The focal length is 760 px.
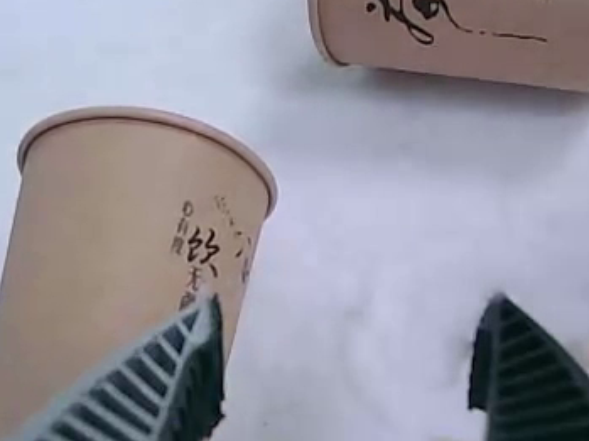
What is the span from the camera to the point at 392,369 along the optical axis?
0.689 ft

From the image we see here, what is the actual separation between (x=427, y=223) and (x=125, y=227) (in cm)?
10.0

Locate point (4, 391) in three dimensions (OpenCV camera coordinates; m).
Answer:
(-0.064, 0.037, 0.168)

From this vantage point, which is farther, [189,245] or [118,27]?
[118,27]

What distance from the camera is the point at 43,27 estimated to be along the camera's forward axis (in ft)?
1.27

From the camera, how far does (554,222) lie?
220 millimetres

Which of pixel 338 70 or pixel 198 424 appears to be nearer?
pixel 198 424

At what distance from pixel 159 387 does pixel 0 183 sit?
0.797 feet

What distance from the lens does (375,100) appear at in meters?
0.27

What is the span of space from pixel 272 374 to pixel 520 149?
0.10 meters

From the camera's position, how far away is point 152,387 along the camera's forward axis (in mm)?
106

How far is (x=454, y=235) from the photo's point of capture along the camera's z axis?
0.23 meters

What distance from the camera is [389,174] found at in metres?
0.25

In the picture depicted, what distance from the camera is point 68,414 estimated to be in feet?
0.31

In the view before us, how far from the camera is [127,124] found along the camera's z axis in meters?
0.17

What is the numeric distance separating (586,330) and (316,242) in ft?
0.27

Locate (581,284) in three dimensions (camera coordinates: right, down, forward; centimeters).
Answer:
(7.6, 1.7, 20.8)

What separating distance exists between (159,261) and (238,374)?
65 millimetres

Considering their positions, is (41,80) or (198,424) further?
(41,80)

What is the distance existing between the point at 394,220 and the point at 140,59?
0.16m

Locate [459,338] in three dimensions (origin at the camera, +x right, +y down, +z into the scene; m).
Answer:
(0.044, 0.031, 0.208)

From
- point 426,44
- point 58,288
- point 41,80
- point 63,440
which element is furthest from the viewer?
point 41,80

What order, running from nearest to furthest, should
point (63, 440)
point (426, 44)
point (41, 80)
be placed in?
point (63, 440) < point (426, 44) < point (41, 80)
